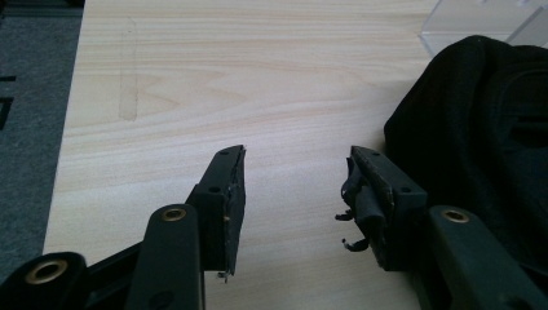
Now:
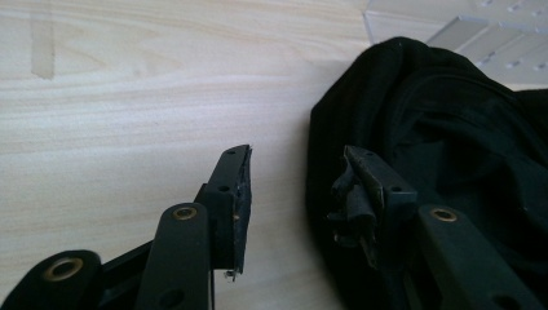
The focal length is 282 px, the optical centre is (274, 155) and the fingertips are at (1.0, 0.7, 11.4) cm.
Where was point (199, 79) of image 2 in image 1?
[264, 109]
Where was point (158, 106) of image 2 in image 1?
[227, 137]
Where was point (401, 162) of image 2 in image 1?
[510, 170]
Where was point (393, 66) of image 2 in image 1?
[477, 61]
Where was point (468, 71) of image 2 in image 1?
out of view
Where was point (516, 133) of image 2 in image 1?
out of view
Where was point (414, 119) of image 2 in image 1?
[510, 124]
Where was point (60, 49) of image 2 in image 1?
[142, 95]
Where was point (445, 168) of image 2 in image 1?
out of view
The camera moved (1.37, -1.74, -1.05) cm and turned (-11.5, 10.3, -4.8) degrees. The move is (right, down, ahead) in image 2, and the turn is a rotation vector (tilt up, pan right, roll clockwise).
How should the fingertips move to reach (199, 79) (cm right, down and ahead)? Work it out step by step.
In image 1: (264, 109)
Lens distortion: small
Corrected for the turn = (264, 109) rotated by (11.5, -10.3, 4.8) degrees = (217, 43)
Parallax in y = 43 − 79 = -36 px
Pixels from centre = 43 − 155 = -112 px
Depth = (focal length × move down − pixels from centre × move ahead) / parallax = (282 × (-1.74) − (-112) × (-1.05)) / (-36) = (-490.68 − 117.6) / (-36) = -608.28 / (-36) = 16.9 cm
Right of the camera = (x − centre x) × depth / focal length = (199 − 274) × 16.9 / 282 = -4.5 cm
Down from the camera = (y − centre y) × depth / focal length = (79 − 155) × 16.9 / 282 = -4.6 cm
From the fingertips = (right, down, depth) − fingertips = (-4.5, -4.6, 16.9) − (1.0, 0.7, 11.4) = (-5.5, -5.3, 5.5) cm
Between the fingers? no
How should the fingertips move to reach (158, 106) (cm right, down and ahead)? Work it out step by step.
In image 1: (227, 137)
Lens distortion: small
Corrected for the turn = (227, 137) rotated by (11.5, -10.3, 4.8) degrees = (174, 70)
Parallax in y = 70 − 106 = -36 px
Pixels from centre = 70 − 155 = -85 px
Depth = (focal length × move down − pixels from centre × move ahead) / parallax = (282 × (-1.74) − (-85) × (-1.05)) / (-36) = (-490.68 − 89.25) / (-36) = -579.93 / (-36) = 16.1 cm
Right of the camera = (x − centre x) × depth / focal length = (158 − 274) × 16.1 / 282 = -6.6 cm
Down from the camera = (y − centre y) × depth / focal length = (106 − 155) × 16.1 / 282 = -2.8 cm
From the fingertips = (right, down, depth) − fingertips = (-6.6, -2.8, 16.1) − (1.0, 0.7, 11.4) = (-7.6, -3.5, 4.7) cm
Between the fingers? no
